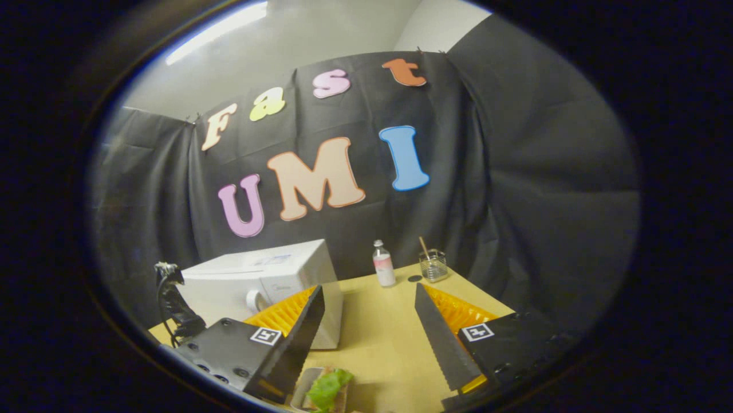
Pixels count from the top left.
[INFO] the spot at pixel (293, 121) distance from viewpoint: 69.8 centimetres
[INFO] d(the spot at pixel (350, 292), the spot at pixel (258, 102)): 115.5 centimetres
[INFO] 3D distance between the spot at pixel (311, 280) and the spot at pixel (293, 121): 76.4 centimetres
